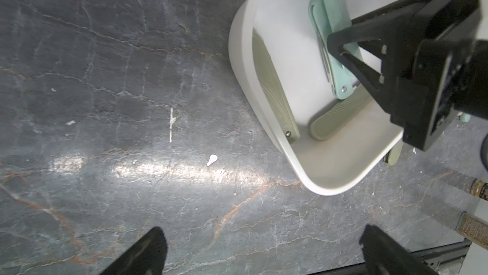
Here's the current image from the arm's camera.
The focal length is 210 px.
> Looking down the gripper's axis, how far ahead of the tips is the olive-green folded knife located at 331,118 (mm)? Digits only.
135
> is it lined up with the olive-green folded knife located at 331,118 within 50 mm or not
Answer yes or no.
no
